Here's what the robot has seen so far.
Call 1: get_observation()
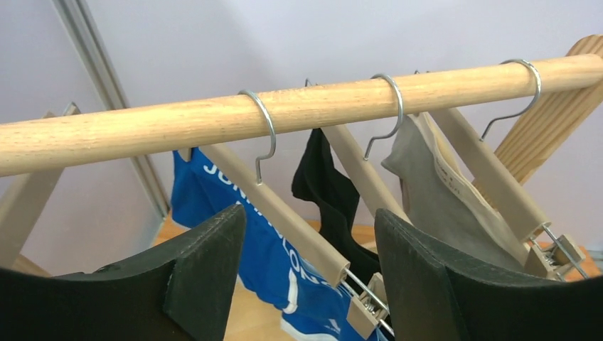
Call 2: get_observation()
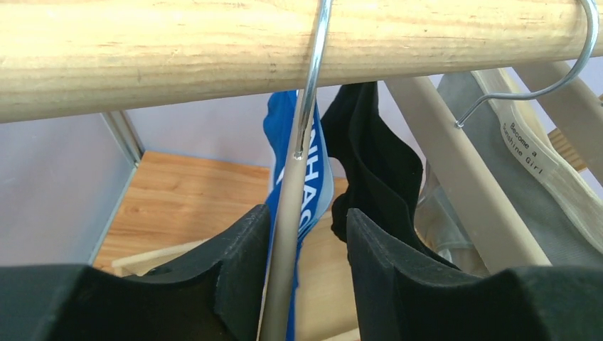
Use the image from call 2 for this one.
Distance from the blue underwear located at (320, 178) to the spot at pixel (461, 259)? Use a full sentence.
From the spot at pixel (461, 259) to the blue underwear located at (320, 178) it is 29.0 cm.
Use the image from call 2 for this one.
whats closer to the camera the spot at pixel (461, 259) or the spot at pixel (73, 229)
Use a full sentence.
Of the spot at pixel (461, 259) and the spot at pixel (73, 229), nearest the camera position is the spot at pixel (461, 259).
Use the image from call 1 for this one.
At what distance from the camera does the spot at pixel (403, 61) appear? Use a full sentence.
From the lens, the spot at pixel (403, 61) is about 51.8 cm away.
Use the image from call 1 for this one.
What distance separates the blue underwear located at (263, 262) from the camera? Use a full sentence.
The depth at the blue underwear located at (263, 262) is 32.3 cm.
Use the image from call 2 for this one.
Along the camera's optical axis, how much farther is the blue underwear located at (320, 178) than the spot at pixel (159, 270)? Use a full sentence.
The additional distance from the camera to the blue underwear located at (320, 178), beyond the spot at pixel (159, 270), is 7.9 cm.
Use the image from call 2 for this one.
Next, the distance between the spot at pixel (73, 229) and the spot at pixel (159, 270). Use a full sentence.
The spot at pixel (159, 270) lies at a distance from the spot at pixel (73, 229) of about 60.7 cm.
